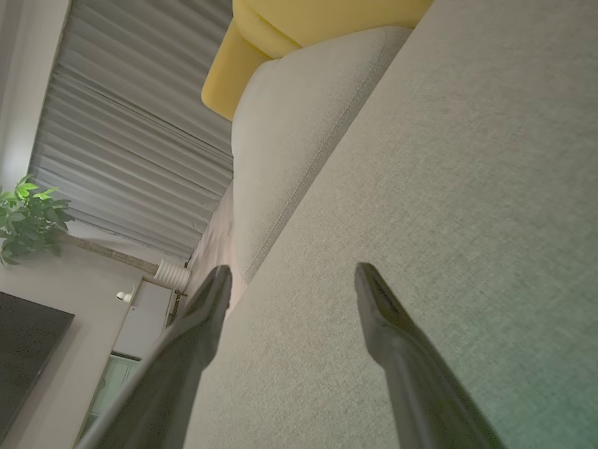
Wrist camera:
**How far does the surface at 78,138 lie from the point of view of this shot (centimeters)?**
325 cm

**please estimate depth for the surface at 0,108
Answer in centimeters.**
290 cm

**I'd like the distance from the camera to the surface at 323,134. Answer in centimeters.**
54 cm

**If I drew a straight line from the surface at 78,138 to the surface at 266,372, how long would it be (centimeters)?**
394 cm

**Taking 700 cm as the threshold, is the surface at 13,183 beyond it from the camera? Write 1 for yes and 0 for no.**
0

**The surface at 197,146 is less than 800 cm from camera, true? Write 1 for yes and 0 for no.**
1

